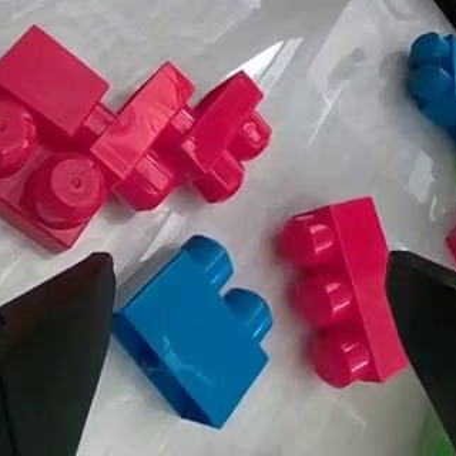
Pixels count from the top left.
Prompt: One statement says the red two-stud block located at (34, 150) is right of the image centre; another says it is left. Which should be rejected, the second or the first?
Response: the first

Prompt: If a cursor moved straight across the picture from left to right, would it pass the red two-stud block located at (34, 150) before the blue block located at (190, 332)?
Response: yes

